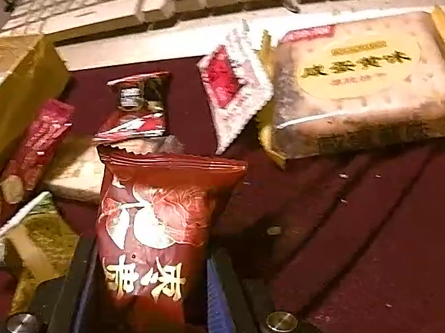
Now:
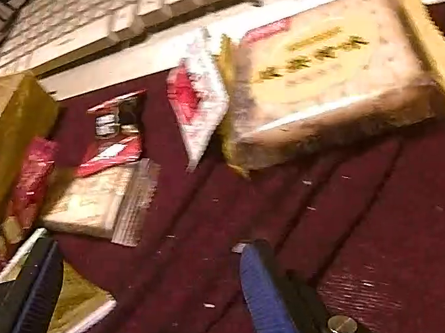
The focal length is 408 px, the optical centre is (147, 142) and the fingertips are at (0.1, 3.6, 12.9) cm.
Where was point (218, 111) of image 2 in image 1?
[260, 98]
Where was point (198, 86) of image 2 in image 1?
[239, 72]
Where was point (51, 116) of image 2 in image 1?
[61, 84]
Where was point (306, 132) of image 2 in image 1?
[349, 128]
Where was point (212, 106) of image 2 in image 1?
[253, 93]
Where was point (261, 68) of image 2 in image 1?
[306, 65]
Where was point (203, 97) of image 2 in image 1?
[244, 83]
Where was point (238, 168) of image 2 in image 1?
[277, 155]
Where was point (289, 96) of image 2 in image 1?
[335, 93]
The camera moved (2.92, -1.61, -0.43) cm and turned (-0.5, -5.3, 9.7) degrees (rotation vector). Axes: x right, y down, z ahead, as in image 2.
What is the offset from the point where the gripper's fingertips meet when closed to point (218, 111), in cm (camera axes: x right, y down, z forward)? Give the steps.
In image 1: (260, 98)
Lens distortion: small
With the camera's turn undone = (260, 98) rotated by (0.5, 5.3, -9.7) degrees = (292, 71)
Disparity in x = 292 - 218 = 74 px
Pixels from centre = 292 - 147 = 145 px
Depth = (focal length * move right - pixels from centre * move ahead) / disparity = (408 * 2.92 - 145 * (-0.43)) / 74 = (1191.36 - (-62.35)) / 74 = 1253.71 / 74 = 16.9 cm
Right of the camera = (x - centre x) * depth / focal length = (218 - 147) * 16.9 / 408 = 2.9 cm
Down from the camera = (y - centre y) * depth / focal length = (111 - 142) * 16.9 / 408 = -1.3 cm
From the fingertips = (right, down, depth) - fingertips = (2.9, -1.3, 16.9) - (0.1, 3.6, 12.9) = (2.8, -4.9, 4.0) cm
Would the fingertips close on that exact spot? no
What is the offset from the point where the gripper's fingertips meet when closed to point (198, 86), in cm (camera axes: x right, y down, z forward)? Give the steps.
In image 1: (239, 72)
Lens distortion: small
With the camera's turn undone = (239, 72) rotated by (0.5, 5.3, -9.7) degrees = (266, 48)
Disparity in x = 266 - 198 = 68 px
Pixels from centre = 266 - 147 = 119 px
Depth = (focal length * move right - pixels from centre * move ahead) / disparity = (408 * 2.92 - 119 * (-0.43)) / 68 = (1191.36 - (-51.17)) / 68 = 1242.53 / 68 = 18.3 cm
Right of the camera = (x - centre x) * depth / focal length = (198 - 147) * 18.3 / 408 = 2.3 cm
Down from the camera = (y - centre y) * depth / focal length = (86 - 142) * 18.3 / 408 = -2.5 cm
From the fingertips = (right, down, depth) - fingertips = (2.3, -2.5, 18.3) - (0.1, 3.6, 12.9) = (2.2, -6.1, 5.4) cm
Would the fingertips close on that exact spot? no
